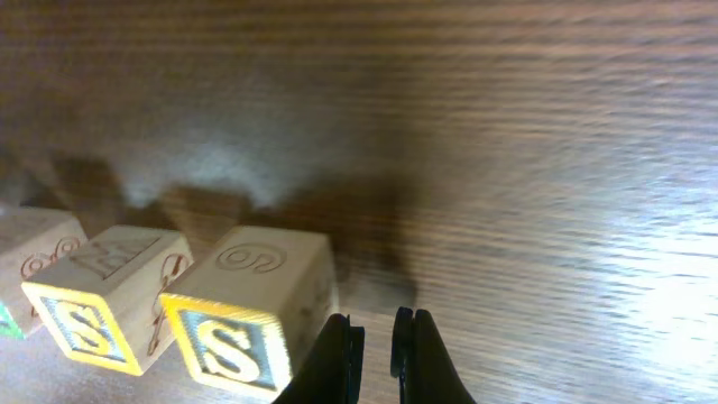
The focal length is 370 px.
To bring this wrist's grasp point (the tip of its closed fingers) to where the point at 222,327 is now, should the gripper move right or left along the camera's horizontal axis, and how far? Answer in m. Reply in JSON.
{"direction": "left", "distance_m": 0.030}

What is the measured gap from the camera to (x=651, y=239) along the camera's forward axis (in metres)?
0.075

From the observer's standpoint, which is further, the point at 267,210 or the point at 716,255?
the point at 267,210

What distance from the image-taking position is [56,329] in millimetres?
104

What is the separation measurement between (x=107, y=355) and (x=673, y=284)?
145 mm

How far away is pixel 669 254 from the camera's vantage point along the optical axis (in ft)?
0.247

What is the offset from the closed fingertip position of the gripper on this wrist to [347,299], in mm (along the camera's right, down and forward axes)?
(-2, -6, 13)

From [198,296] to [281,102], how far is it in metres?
0.049

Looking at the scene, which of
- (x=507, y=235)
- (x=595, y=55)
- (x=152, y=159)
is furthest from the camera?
(x=152, y=159)

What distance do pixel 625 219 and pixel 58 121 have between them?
0.499ft

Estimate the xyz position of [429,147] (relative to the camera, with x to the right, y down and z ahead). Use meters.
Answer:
(0.016, -0.012, 0.080)

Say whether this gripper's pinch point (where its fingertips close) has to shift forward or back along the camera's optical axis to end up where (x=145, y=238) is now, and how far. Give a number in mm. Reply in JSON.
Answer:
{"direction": "forward", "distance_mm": 18}

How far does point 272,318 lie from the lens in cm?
7.8

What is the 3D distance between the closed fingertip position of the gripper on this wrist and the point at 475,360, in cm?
3.7

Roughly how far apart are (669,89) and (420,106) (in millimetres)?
43

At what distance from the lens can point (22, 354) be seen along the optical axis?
0.197 metres

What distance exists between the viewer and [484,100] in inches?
2.84

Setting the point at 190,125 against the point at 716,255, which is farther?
the point at 190,125

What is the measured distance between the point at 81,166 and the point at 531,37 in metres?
0.131

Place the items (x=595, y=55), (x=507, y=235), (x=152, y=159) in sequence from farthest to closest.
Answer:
(x=152, y=159), (x=507, y=235), (x=595, y=55)

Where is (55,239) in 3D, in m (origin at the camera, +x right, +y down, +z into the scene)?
(-0.101, 0.013, 0.121)

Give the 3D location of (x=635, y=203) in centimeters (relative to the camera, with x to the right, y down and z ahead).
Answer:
(5.6, 0.1, 7.3)

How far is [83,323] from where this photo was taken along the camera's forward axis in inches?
3.88

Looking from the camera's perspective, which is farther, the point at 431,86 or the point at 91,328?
the point at 91,328

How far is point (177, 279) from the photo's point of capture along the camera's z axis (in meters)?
0.088

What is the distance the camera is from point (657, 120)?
0.214 feet
